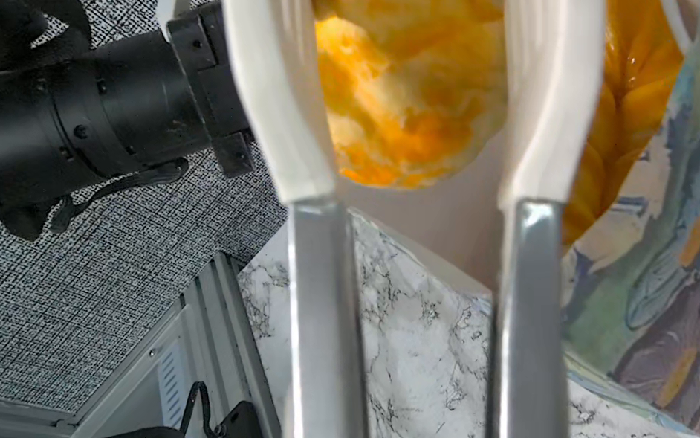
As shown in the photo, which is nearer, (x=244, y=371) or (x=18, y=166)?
(x=18, y=166)

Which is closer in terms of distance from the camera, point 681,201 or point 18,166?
point 681,201

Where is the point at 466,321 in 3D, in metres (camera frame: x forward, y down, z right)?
(0.421, 0.080, 0.101)

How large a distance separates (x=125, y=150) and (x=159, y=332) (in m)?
0.547

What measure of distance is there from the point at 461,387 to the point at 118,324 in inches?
19.42

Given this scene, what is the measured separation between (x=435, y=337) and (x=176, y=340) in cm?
38.2

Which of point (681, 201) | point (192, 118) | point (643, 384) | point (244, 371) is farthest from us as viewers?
point (244, 371)

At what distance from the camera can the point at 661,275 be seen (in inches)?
5.08

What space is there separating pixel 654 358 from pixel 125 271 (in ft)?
2.109

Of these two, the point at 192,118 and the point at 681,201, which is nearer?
the point at 681,201

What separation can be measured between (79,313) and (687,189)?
709 mm

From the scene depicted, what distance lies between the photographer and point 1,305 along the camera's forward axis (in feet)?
2.128

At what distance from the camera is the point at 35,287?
0.651 m

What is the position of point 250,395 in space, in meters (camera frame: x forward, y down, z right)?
(0.558, 0.165, -0.094)

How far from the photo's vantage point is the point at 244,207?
69.2 centimetres

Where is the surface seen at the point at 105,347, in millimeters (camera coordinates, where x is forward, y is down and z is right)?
(732, 149, -304)

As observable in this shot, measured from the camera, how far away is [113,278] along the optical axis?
2.236 feet

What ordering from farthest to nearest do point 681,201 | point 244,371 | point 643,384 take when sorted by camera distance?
point 244,371 → point 643,384 → point 681,201

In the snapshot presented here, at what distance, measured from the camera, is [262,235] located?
727 mm

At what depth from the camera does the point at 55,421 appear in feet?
2.498

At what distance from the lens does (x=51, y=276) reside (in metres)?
0.650

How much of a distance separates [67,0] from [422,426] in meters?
0.354

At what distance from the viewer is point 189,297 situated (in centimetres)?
71.3
